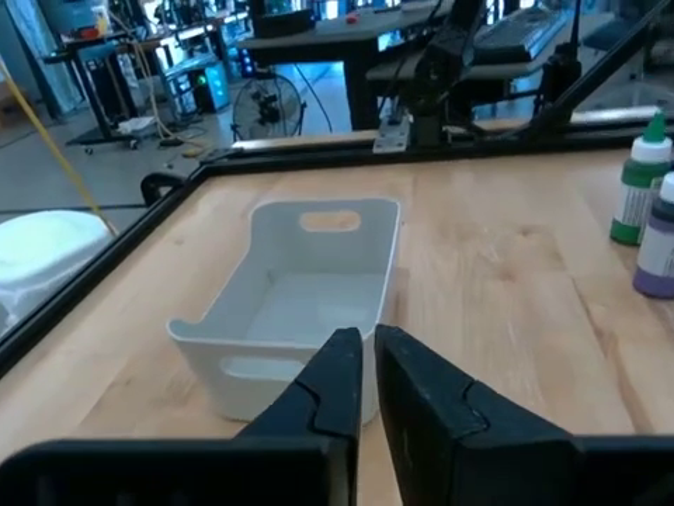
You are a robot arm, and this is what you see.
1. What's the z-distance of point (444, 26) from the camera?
Approximately 608mm
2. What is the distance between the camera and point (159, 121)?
Approximately 3970mm
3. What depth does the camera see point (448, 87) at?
Approximately 644mm
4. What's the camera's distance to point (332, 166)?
Approximately 757mm
